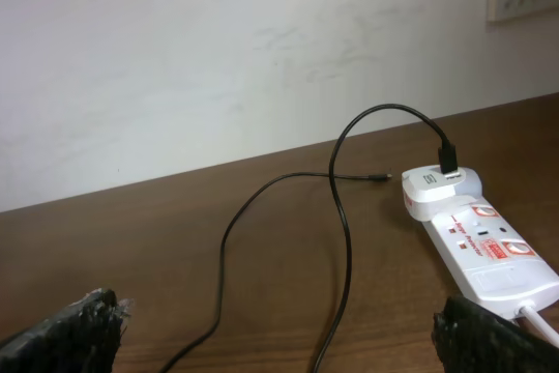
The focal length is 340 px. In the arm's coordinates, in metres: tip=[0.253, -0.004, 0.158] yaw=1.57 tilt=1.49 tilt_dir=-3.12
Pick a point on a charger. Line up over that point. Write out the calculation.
Charger: pixel (349, 249)
Spot straight below the gripper: below the image
Error right in the image ~ 0.031 m
Error up in the image ~ 0.219 m
Image right, in the arm's axes = (cos(yaw), sin(yaw)) = (cos(1.57), sin(1.57)) = (0.001, 1.000)
Image up, in the arm's axes = (-sin(yaw), cos(yaw)) = (-1.000, 0.001)
Move = error right * image right + error up * image up = 0.031 * (0.001, 1.000) + 0.219 * (-1.000, 0.001) = (-0.219, 0.031) m
Goal = tip + move = (0.253, -0.004) + (-0.219, 0.031) = (0.034, 0.027) m
Distance to move = sqrt((-0.219)**2 + 0.031**2) = 0.221 m
Lined up already (within 0.02 m)? 0.221 >= 0.02, so no
